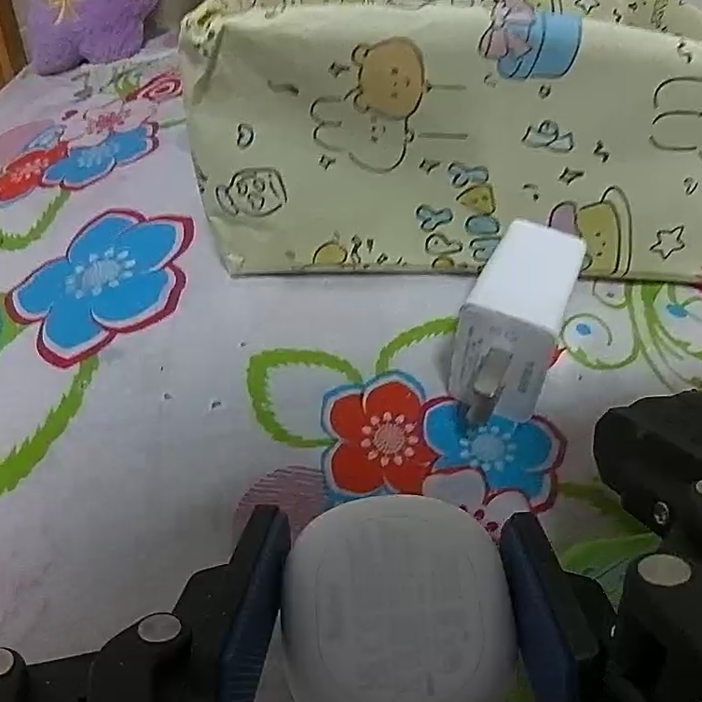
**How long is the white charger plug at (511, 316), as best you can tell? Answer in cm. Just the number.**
6.3

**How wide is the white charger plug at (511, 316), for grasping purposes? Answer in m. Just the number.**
0.026

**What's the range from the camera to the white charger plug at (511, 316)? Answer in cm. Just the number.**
14.2

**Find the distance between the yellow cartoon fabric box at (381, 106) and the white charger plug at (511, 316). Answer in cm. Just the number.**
7.1

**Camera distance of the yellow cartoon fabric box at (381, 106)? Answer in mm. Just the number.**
152

